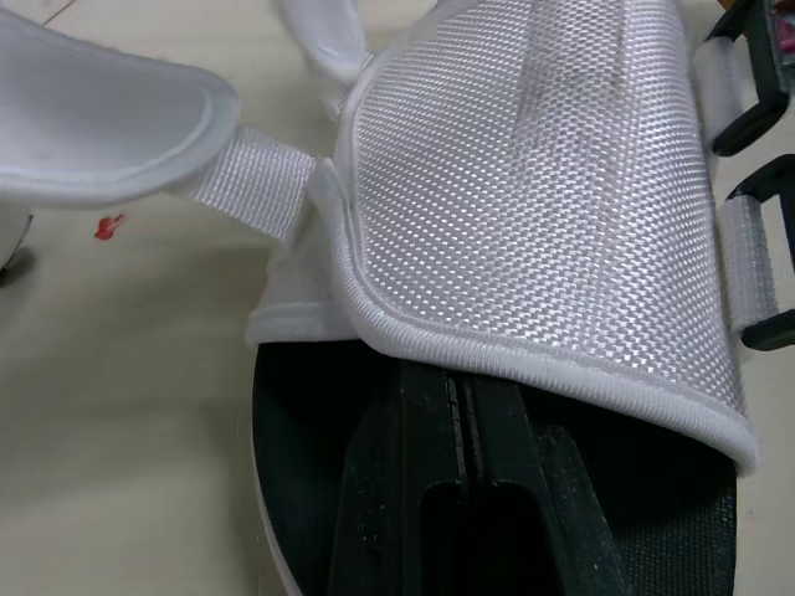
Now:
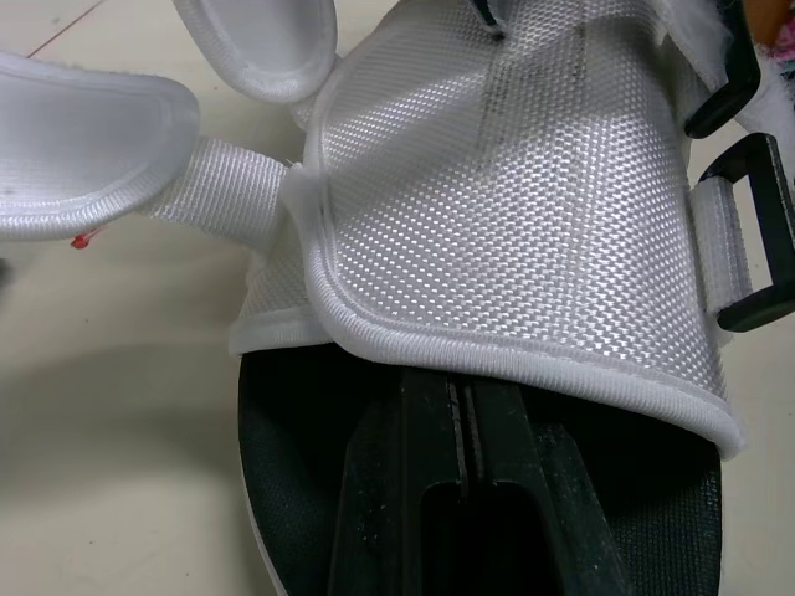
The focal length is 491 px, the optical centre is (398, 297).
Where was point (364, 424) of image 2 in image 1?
on the gripper
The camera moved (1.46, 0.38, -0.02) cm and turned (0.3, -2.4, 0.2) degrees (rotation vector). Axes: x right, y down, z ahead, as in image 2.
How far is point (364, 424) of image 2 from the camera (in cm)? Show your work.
In image 1: it moves with the camera, so can't triangulate
Depth ≈ 7.2 cm
